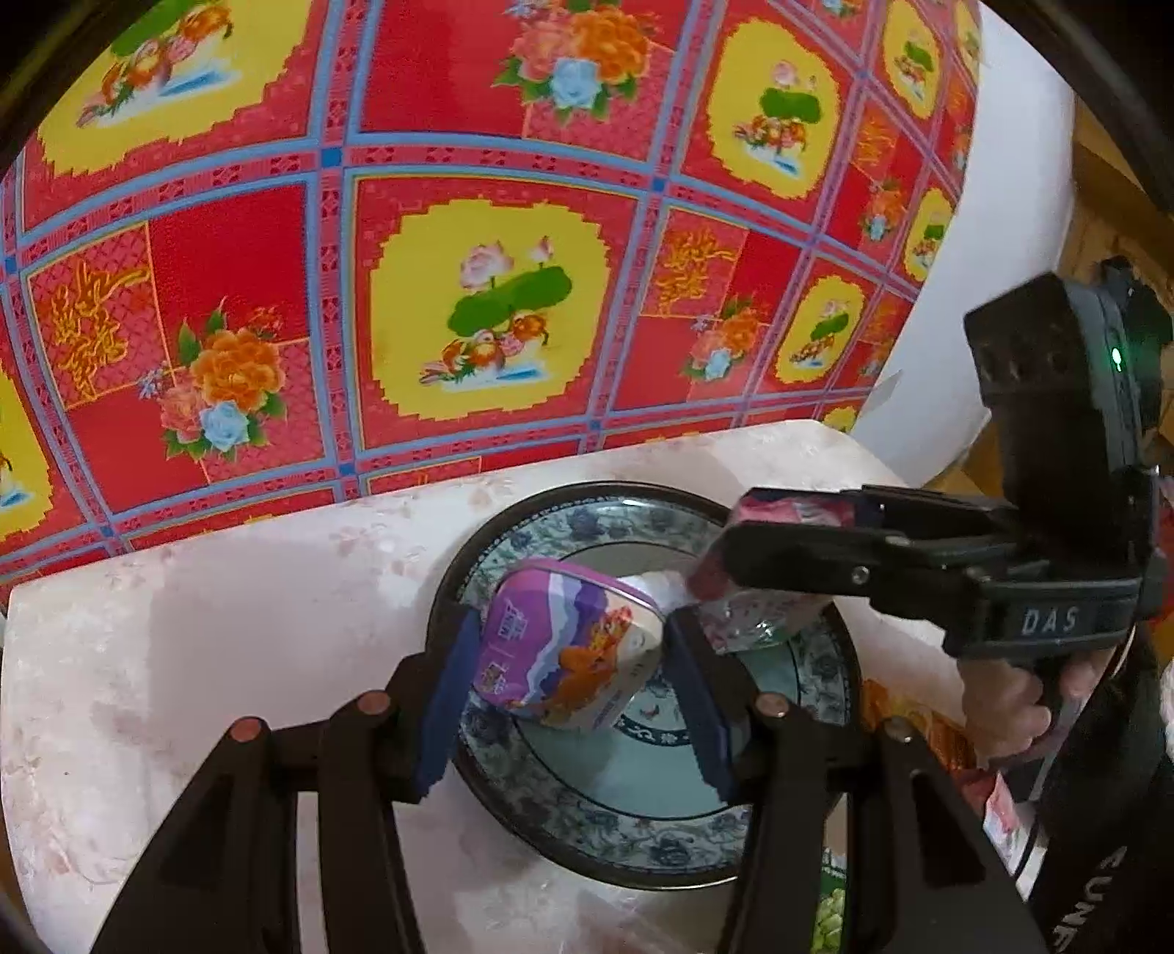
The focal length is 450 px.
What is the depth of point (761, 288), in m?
0.257
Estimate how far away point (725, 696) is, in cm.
8.0
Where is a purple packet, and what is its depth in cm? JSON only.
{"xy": [569, 637], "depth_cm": 10.8}
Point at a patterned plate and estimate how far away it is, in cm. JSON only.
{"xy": [617, 806], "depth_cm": 12.0}
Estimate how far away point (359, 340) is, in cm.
16.6
